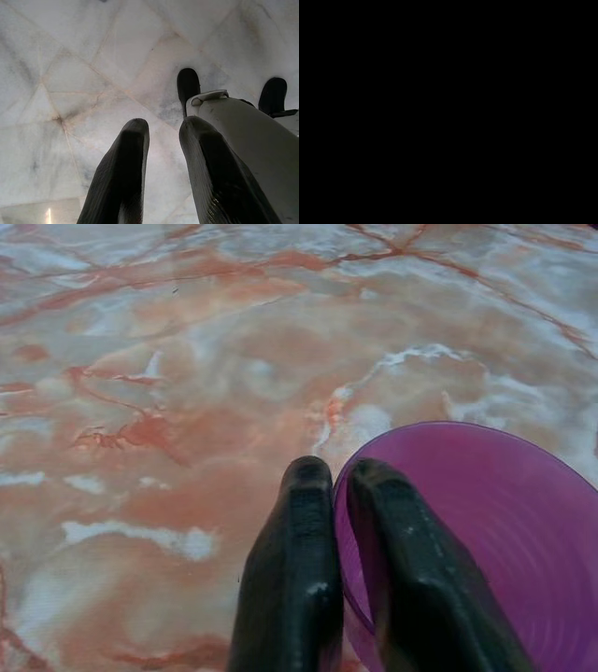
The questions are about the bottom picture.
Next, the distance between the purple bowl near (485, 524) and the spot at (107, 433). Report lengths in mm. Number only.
202

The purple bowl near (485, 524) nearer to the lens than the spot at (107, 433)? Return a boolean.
True

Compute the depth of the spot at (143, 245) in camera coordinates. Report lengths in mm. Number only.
404

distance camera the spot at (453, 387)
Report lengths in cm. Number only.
26.0

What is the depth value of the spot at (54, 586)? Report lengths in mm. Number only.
162

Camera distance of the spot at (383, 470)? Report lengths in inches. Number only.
3.5

